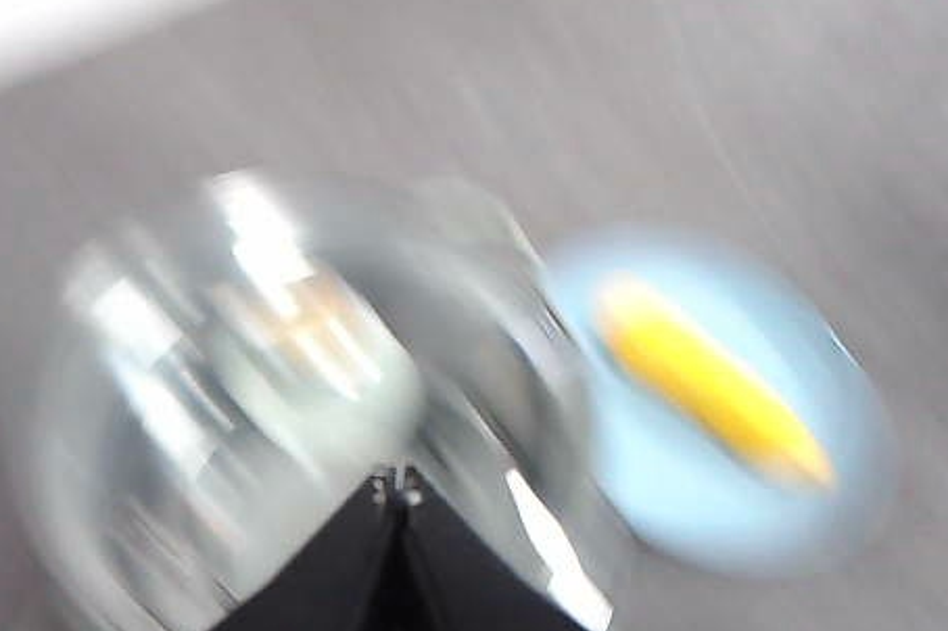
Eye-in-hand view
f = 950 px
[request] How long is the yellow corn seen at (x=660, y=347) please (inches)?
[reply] Probably 6.8 in.
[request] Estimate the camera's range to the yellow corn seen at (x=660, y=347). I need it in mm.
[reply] Estimated at 563 mm.
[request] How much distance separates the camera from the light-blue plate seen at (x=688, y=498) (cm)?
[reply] Maybe 53.0 cm.
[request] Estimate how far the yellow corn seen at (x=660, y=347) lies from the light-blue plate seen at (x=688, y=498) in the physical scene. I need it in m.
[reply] That's roughly 0.089 m.
